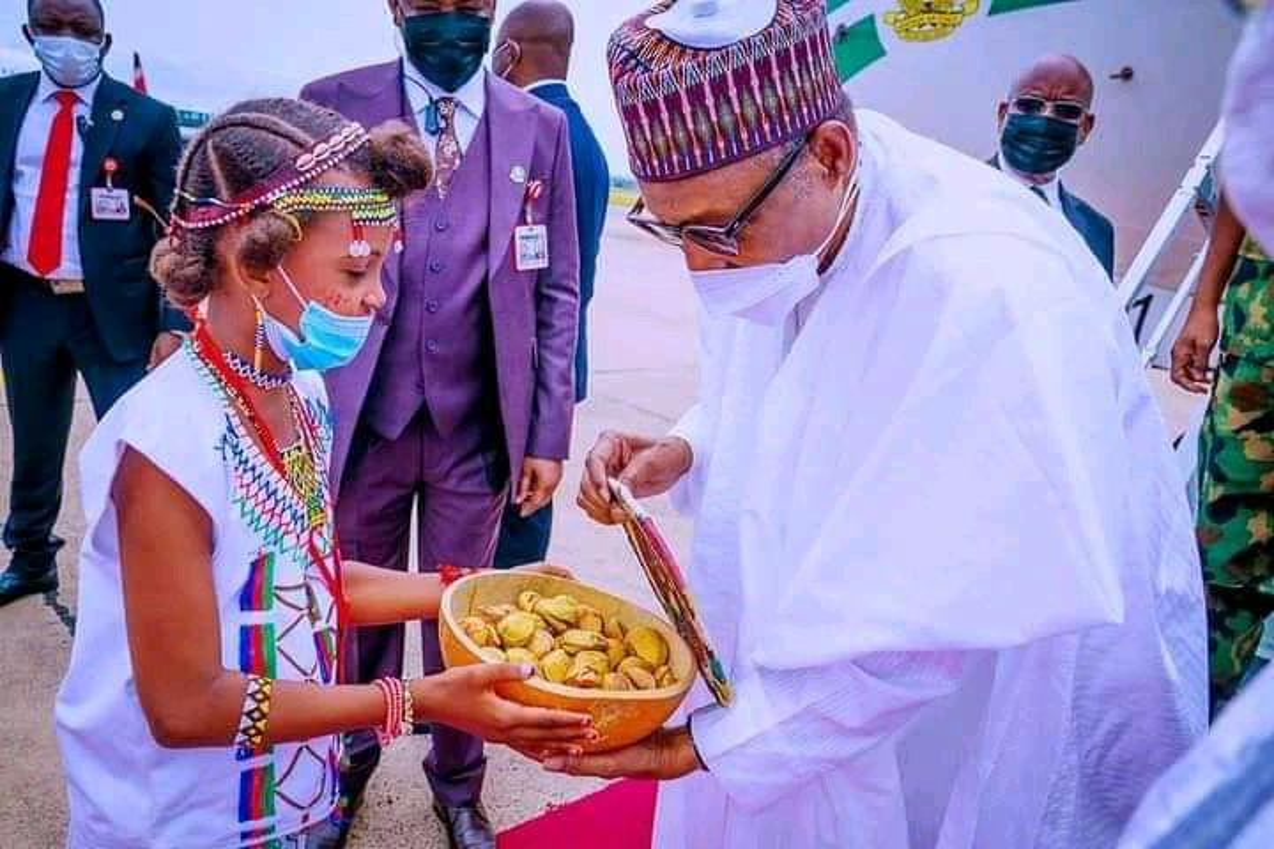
- The sunglasses on man at x=715, y=234: how long? Give it in cm. Just the number.
= 14.2
- Can u tell how long the beaded headband at x=303, y=195 is
Give it in cm. Just the number.
= 18.1
- What's the distance between the beaded necklace at x=287, y=469 and the beaded headband at x=303, y=195? Give it in cm. Just the number.
= 23.7
- Camera distance of the beaded headband at x=303, y=195? Give it in cm. Just the number.
= 114.8
